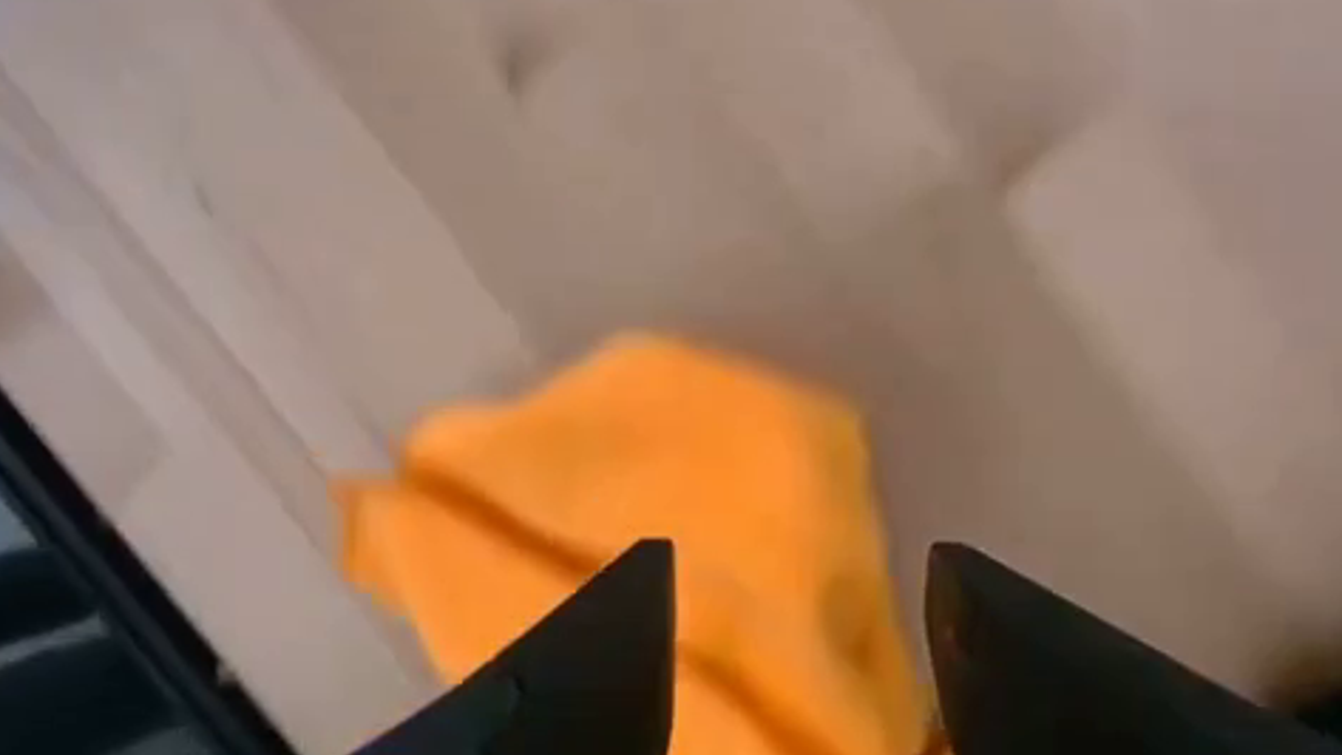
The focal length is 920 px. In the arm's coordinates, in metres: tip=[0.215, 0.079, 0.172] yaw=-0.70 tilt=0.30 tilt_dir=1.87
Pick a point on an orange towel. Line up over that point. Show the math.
Orange towel: pixel (673, 447)
Where the gripper would land: (920, 370)
Gap right in the picture ≈ -0.070 m
Gap up in the picture ≈ -0.021 m
Picture right, in the arm's axes = (cos(yaw), sin(yaw)) = (cos(-0.70), sin(-0.70)) = (0.765, -0.644)
Picture up, in the arm's axes = (-sin(yaw), cos(yaw)) = (0.644, 0.765)
Move = gap right · picture right + gap up · picture up = -0.070 · (0.765, -0.644) + (-0.021) · (0.644, 0.765) = (-0.067, 0.029) m
Goal = tip + move = (0.215, 0.079) + (-0.067, 0.029) = (0.148, 0.108) m
Length of the move = √((-0.067)² + 0.029²) = 0.073 m
Lined up to begin with (within 0.02 m)? 0.073 ≥ 0.02, so no
